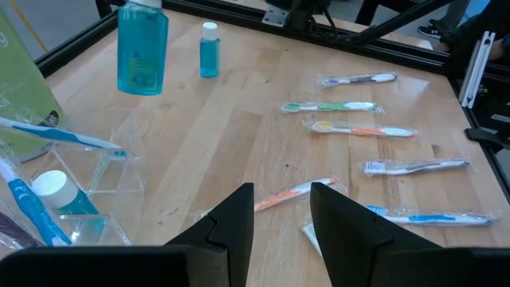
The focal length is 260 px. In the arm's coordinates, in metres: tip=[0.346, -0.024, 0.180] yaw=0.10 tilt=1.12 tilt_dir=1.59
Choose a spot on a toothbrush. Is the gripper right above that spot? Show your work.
Toothbrush: pixel (29, 202)
Spot straight below the gripper: below the image
Offset right in the image ≈ -0.153 m
Offset up in the image ≈ 0.029 m
Image right, in the arm's axes = (cos(yaw), sin(yaw)) = (cos(0.10), sin(0.10)) = (0.995, 0.100)
Image up, in the arm's axes = (-sin(yaw), cos(yaw)) = (-0.100, 0.995)
Move = offset right * image right + offset up * image up = -0.153 * (0.995, 0.100) + 0.029 * (-0.100, 0.995) = (-0.155, 0.014) m
Target = tip + move = (0.346, -0.024) + (-0.155, 0.014) = (0.191, -0.010) m
Distance to move = sqrt((-0.155)^2 + 0.014^2) = 0.156 m
Lined up (within 0.02 m)? 0.156 >= 0.02, so no
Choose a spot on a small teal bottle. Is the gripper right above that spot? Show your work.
Small teal bottle: pixel (142, 18)
Spot straight below the gripper: below the image
Offset right in the image ≈ -0.097 m
Offset up in the image ≈ 0.136 m
Image right, in the arm's axes = (cos(yaw), sin(yaw)) = (cos(0.10), sin(0.10)) = (0.995, 0.100)
Image up, in the arm's axes = (-sin(yaw), cos(yaw)) = (-0.100, 0.995)
Move = offset right * image right + offset up * image up = -0.097 * (0.995, 0.100) + 0.136 * (-0.100, 0.995) = (-0.110, 0.126) m
Target = tip + move = (0.346, -0.024) + (-0.110, 0.126) = (0.236, 0.102) m
Distance to move = sqrt((-0.110)^2 + 0.126^2) = 0.167 m
Lined up (within 0.02 m)? 0.167 >= 0.02, so no
